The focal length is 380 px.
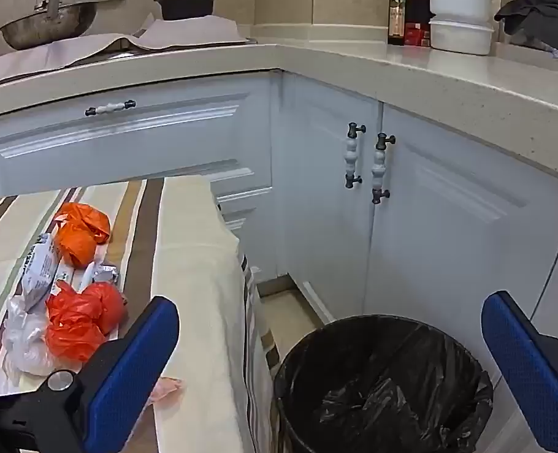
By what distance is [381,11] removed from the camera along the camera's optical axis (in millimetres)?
936

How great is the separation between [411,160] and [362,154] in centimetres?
12.3

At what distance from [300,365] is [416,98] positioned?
0.391 meters

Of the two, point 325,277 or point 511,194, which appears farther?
point 325,277

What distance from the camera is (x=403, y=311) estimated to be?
626mm

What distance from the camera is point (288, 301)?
1.187 meters

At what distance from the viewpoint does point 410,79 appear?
1.414 ft

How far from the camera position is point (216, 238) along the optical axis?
433 millimetres

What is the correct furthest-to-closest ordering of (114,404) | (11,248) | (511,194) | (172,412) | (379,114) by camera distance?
(379,114), (11,248), (511,194), (172,412), (114,404)

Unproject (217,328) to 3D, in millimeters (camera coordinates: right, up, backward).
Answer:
(-53, -86, -308)

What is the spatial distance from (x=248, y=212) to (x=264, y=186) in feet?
0.282

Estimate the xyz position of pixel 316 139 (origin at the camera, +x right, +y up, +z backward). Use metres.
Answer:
(0.078, 0.185, -0.785)

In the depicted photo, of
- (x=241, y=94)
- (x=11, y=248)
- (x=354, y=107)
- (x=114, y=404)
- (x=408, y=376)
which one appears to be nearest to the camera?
(x=114, y=404)

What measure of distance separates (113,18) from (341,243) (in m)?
1.093

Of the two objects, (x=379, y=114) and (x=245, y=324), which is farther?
(x=379, y=114)

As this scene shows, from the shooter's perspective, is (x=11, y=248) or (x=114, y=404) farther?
(x=11, y=248)

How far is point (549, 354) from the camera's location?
2.66 inches

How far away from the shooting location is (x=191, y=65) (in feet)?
2.505

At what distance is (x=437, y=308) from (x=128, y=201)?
489mm

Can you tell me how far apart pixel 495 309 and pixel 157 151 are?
0.852 m

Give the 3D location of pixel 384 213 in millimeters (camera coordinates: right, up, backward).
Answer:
(177, 21, -616)

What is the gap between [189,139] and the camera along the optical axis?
0.863 metres

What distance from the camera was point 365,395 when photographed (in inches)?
21.38
